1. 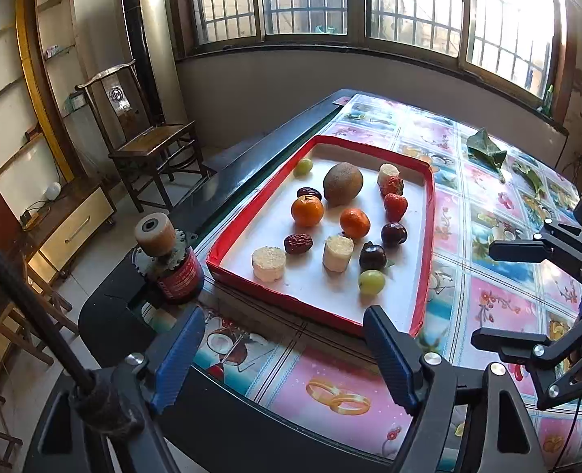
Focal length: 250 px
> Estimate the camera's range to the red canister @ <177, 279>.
About 202 millimetres.
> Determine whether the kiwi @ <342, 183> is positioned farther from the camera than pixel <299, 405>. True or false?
True.
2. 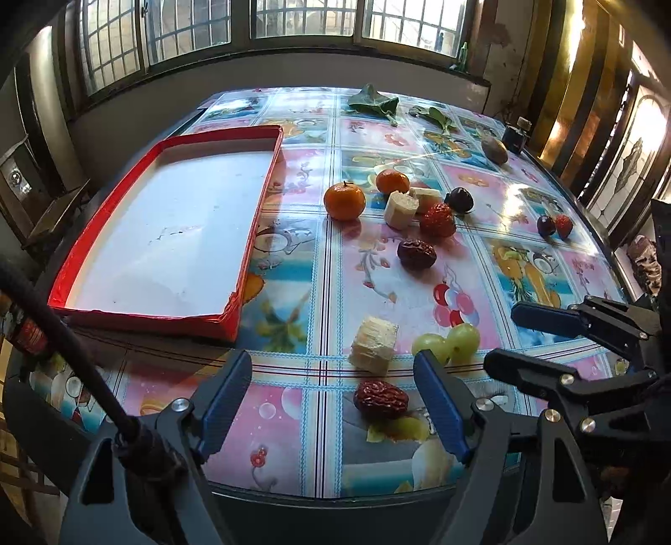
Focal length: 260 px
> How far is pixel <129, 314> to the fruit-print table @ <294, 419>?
About 118 millimetres.
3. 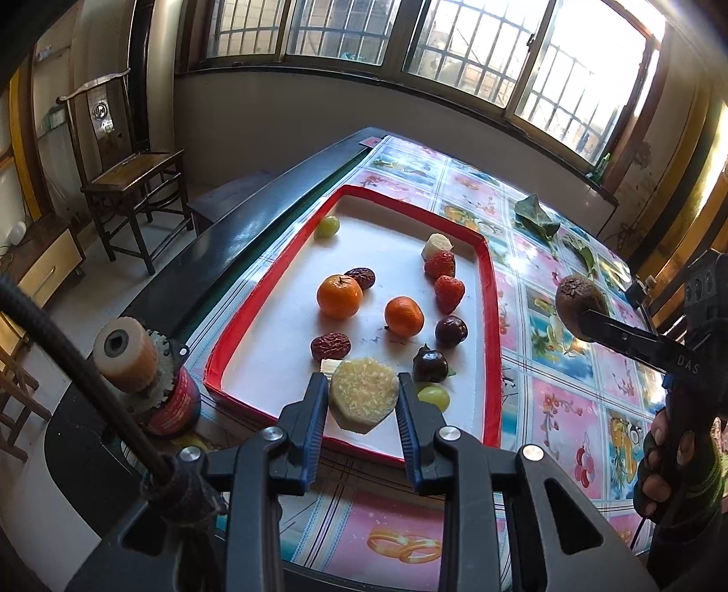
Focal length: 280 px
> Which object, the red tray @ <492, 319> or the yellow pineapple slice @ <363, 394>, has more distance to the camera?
The red tray.
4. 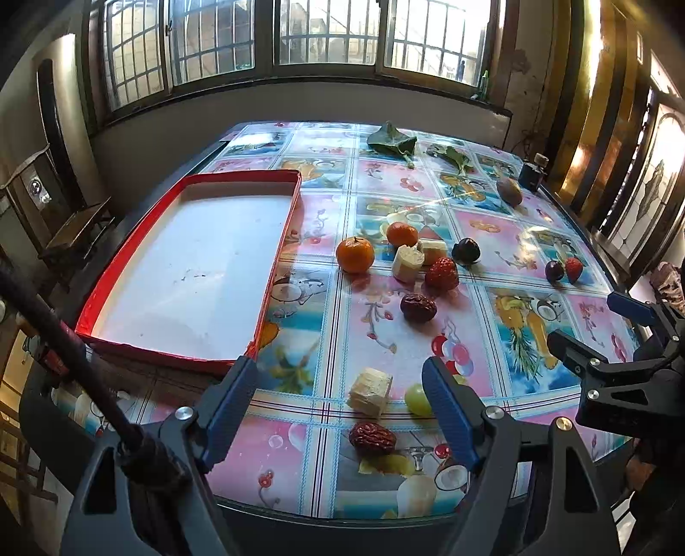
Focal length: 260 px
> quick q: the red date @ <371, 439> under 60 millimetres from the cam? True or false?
False.
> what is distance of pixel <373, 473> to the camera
About 136 millimetres.
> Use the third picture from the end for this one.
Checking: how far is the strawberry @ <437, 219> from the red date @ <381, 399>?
About 158 millimetres.
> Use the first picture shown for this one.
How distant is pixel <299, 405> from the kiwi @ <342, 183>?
About 240 millimetres.
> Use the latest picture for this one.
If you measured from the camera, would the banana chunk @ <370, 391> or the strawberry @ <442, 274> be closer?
The banana chunk.
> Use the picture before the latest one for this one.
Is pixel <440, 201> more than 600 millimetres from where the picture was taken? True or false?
False.
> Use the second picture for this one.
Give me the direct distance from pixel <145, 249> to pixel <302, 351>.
About 173 millimetres.
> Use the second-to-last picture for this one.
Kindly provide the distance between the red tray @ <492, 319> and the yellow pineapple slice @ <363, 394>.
About 186 millimetres.
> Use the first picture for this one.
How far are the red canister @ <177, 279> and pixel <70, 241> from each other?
About 1501 millimetres.
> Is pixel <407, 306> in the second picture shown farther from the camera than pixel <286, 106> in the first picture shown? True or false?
False.
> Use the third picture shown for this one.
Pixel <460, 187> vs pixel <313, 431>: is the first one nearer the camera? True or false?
False.
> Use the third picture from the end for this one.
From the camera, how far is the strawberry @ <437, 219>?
About 206 millimetres.
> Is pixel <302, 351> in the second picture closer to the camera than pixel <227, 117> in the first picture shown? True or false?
True.
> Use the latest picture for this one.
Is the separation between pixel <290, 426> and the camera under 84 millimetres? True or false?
False.
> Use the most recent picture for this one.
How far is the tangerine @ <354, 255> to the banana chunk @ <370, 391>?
About 128 millimetres.
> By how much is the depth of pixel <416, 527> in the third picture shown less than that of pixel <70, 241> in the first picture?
930 millimetres.
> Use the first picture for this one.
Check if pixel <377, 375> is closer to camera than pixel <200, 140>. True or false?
True.
